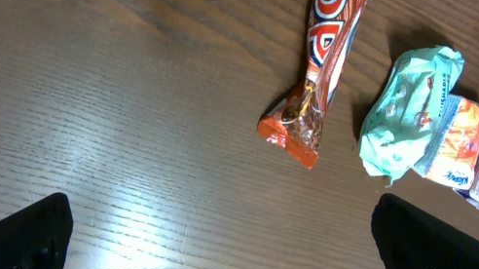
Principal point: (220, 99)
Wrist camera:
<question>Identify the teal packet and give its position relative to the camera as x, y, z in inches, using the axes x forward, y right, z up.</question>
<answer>(9.5, 5.4, -0.8)</answer>
